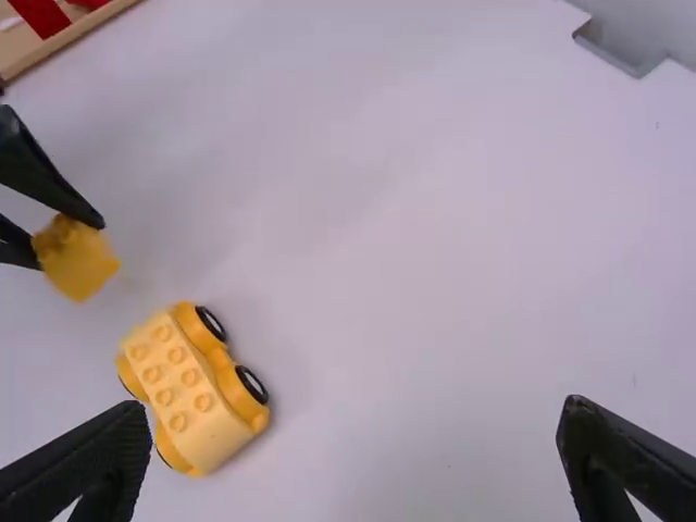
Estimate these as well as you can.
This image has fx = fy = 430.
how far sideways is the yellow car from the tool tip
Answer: left 96 mm
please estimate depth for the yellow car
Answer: 232 mm
